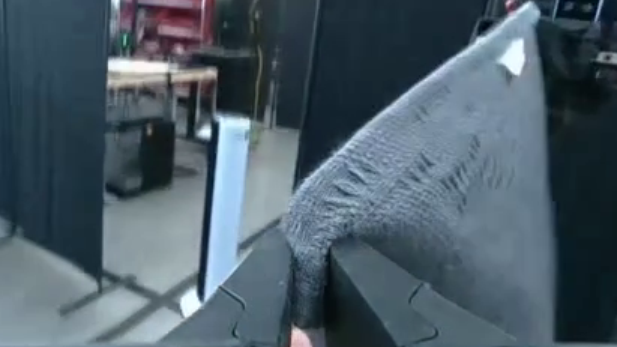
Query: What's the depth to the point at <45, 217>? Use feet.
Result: 8.0
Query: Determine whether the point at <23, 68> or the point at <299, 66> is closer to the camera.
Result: point at <23, 68>
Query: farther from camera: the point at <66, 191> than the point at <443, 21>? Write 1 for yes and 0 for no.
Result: 1
